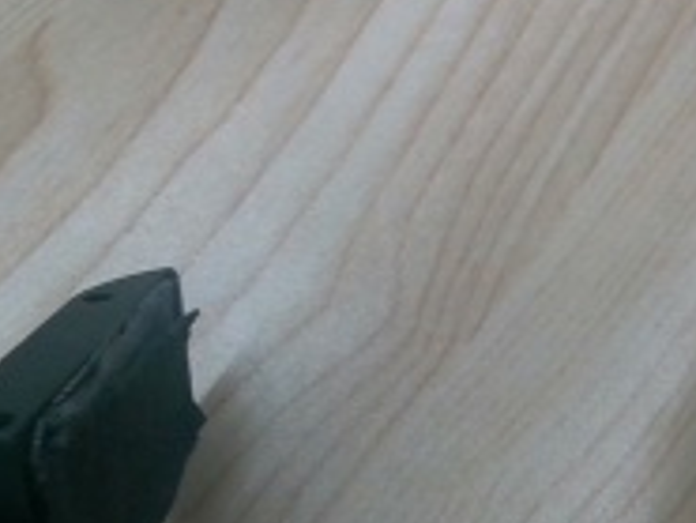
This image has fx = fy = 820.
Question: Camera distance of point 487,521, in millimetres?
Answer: approximately 95 millimetres

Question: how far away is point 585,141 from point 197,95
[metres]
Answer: approximately 0.059 metres

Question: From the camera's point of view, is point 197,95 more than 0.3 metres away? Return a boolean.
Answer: false

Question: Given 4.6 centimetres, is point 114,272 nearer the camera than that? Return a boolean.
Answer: false

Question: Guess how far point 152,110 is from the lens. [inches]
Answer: approximately 5.0 inches

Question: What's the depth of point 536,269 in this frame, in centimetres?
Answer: approximately 11.1 centimetres

